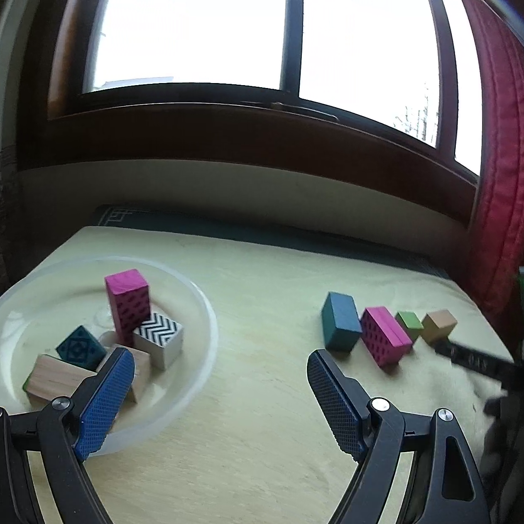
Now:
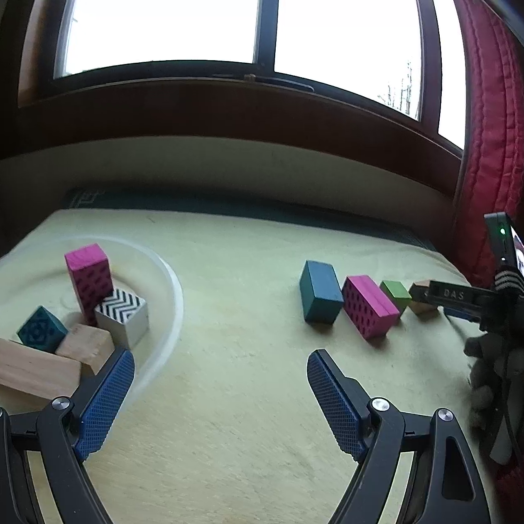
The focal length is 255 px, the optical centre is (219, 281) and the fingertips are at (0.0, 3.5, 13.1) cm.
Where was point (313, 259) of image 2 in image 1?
[335, 290]
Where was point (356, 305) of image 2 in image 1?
[373, 335]
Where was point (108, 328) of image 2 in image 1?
[147, 350]
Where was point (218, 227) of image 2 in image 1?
[245, 254]
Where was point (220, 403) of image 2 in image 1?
[248, 422]
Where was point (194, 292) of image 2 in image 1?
[225, 318]
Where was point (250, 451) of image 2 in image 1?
[273, 466]
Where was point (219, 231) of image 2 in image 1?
[246, 259]
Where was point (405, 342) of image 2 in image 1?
[415, 370]
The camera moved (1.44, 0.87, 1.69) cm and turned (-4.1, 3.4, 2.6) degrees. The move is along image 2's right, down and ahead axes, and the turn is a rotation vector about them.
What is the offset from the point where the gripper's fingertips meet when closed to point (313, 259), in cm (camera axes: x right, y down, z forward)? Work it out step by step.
In image 1: (335, 290)
Lens distortion: small
Corrected for the turn = (335, 290) rotated by (4.1, -3.4, -2.6) degrees = (317, 267)
Disparity in y = 267 - 259 = 8 px, too small to triangulate
Depth by eye ≈ 30.8 cm
Right of the camera ≈ 11.9 cm
Down from the camera ≈ -2.8 cm
Offset = (right, down, depth) - fingertips = (11.9, -2.8, 30.8) - (0.0, 3.5, 13.1) = (11.9, -6.3, 17.7) cm
Between the fingers? no
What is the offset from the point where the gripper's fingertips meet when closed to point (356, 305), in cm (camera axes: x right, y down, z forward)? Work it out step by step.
In image 1: (373, 335)
Lens distortion: too large to triangulate
Depth by eye ≈ 21.6 cm
Right of the camera ≈ 13.0 cm
Down from the camera ≈ 2.3 cm
Offset = (right, down, depth) - fingertips = (13.0, 2.3, 21.6) - (0.0, 3.5, 13.1) = (13.0, -1.2, 8.5) cm
Between the fingers? no
